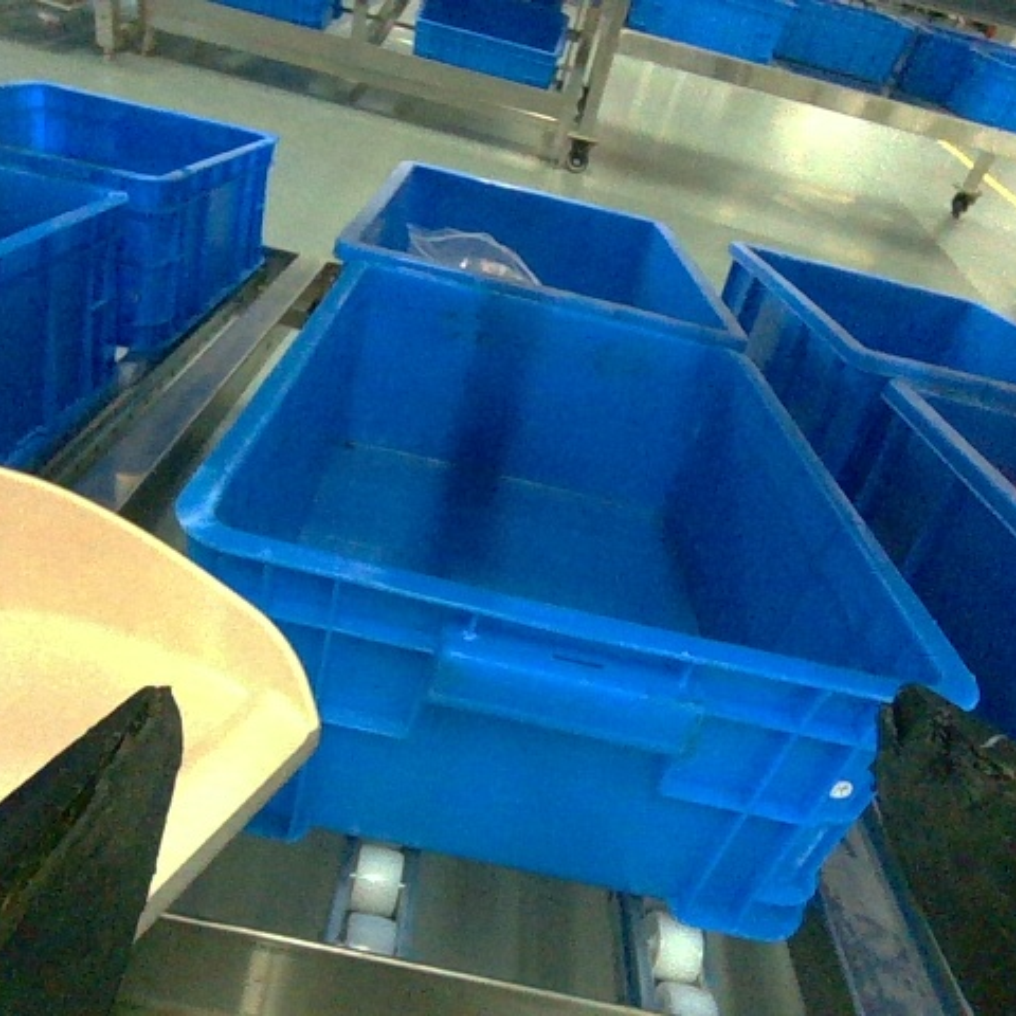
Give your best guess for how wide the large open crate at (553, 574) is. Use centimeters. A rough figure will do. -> 31 cm.
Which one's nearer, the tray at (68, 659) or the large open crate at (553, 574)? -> The tray.
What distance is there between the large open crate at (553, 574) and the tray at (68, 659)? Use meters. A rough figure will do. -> 0.42 m.
